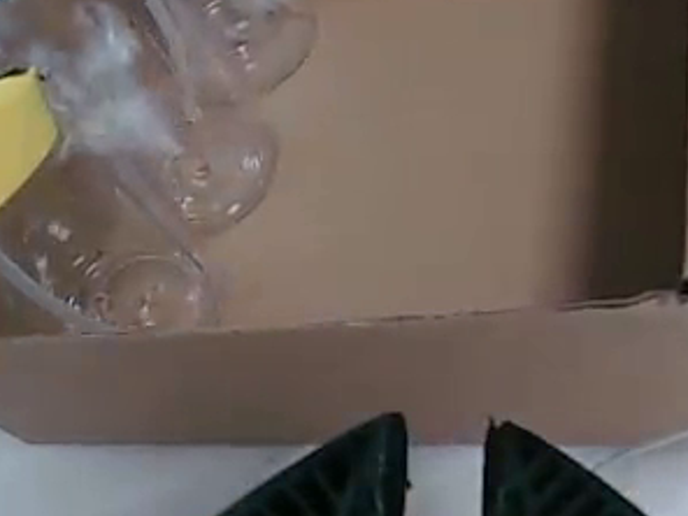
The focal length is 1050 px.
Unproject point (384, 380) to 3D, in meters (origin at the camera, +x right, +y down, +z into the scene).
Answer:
(0.007, 0.022, 0.184)

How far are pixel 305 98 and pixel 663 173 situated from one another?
0.336 ft

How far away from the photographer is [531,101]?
26.1 cm

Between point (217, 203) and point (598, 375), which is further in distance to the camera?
point (217, 203)

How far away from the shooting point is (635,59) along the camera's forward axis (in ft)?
0.843

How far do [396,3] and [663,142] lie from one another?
0.311ft

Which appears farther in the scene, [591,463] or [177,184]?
[177,184]

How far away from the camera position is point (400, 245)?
249 millimetres

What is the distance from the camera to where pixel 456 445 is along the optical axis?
0.211 metres

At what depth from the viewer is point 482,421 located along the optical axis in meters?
0.197

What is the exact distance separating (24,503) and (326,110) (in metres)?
0.123

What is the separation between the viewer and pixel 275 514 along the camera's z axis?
0.120 meters

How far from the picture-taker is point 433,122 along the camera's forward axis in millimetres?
269

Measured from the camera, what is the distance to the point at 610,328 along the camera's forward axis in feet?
0.519

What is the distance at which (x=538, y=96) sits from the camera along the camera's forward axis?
0.262 m

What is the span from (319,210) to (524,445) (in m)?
0.138

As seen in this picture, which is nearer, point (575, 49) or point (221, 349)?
point (221, 349)

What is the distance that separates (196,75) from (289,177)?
0.116 ft

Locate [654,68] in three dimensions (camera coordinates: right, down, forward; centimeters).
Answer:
(7.6, -4.6, 25.3)

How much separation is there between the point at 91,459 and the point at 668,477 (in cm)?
13.1

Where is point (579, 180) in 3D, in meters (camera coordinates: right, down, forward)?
(0.055, -0.018, 0.242)
